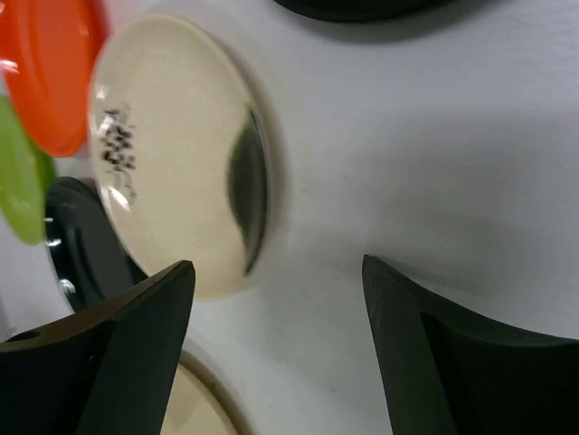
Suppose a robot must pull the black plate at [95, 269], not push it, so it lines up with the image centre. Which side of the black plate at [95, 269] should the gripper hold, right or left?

Right.

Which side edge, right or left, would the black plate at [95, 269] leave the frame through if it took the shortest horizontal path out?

Left.

